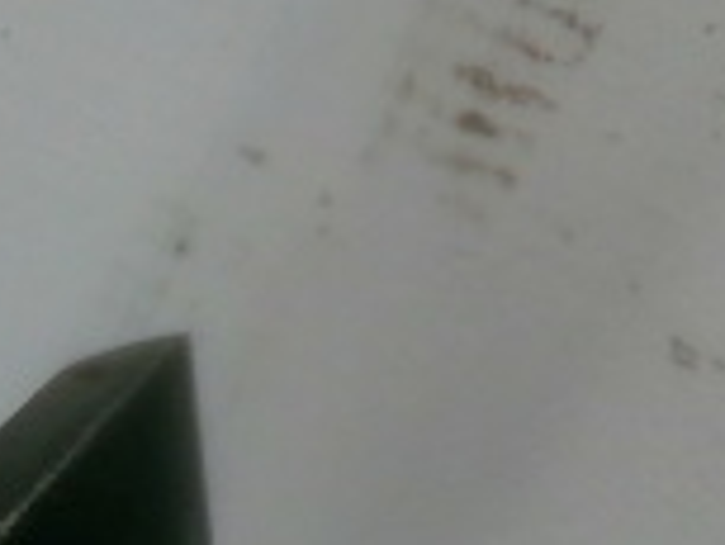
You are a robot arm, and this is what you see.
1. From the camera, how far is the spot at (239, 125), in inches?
About 11.2in.
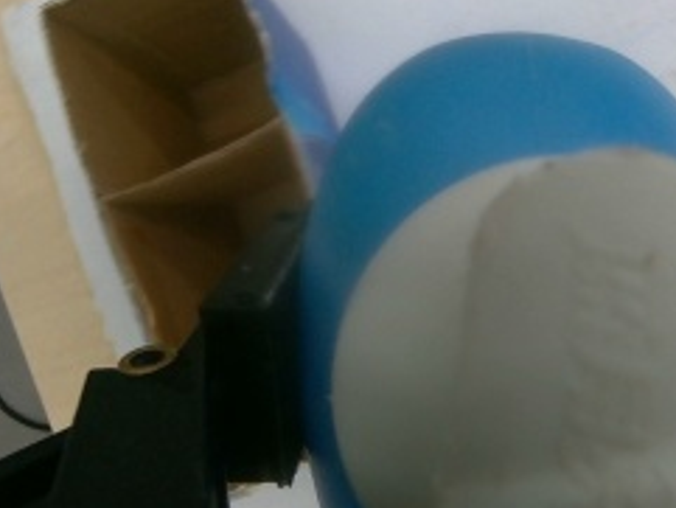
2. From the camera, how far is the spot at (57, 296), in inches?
About 20.8in.
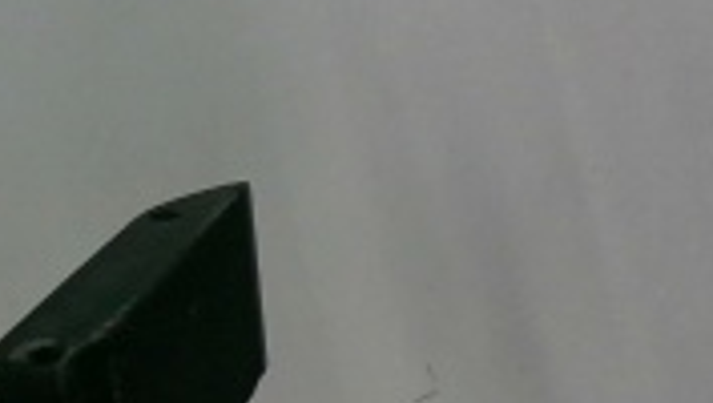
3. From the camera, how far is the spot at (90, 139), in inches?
About 8.1in.
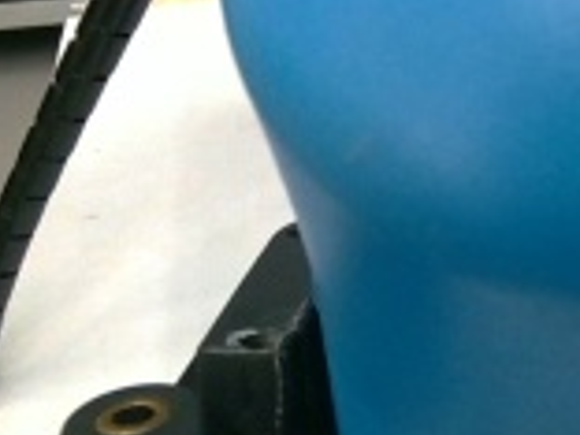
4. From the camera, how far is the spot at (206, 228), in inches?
About 11.5in.
